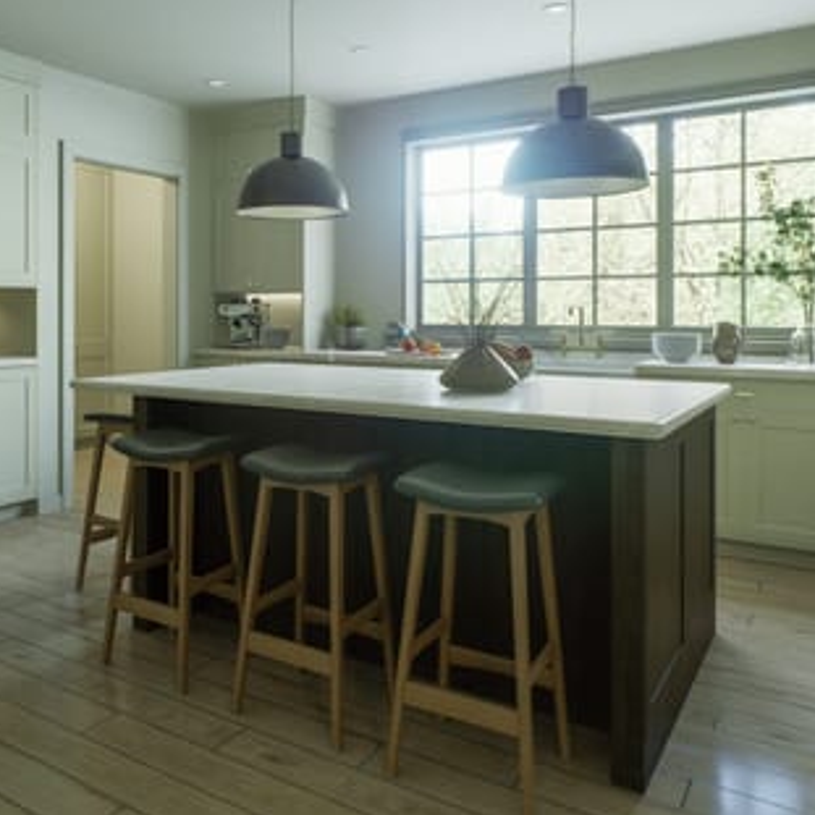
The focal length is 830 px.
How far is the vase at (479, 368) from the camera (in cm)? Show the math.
Endpoints: (438, 379), (520, 379)
True size ≈ 27.3 cm
Apparent size = 520 - 438 = 82 px
Distance from the camera = focal length × true size / apparent size = 830 × 27.3 / 82 = 276.3 cm
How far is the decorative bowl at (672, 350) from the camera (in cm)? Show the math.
Endpoints: (652, 348), (699, 348)
True size ≈ 25.9 cm
Apparent size = 699 - 652 = 47 px
Distance from the camera = focal length × true size / apparent size = 830 × 25.9 / 47 = 457.4 cm
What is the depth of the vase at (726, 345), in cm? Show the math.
Endpoints: (726, 321), (726, 365)
True size ≈ 22.6 cm
Apparent size = 365 - 321 = 44 px
Distance from the camera = focal length × true size / apparent size = 830 × 22.6 / 44 = 426.3 cm
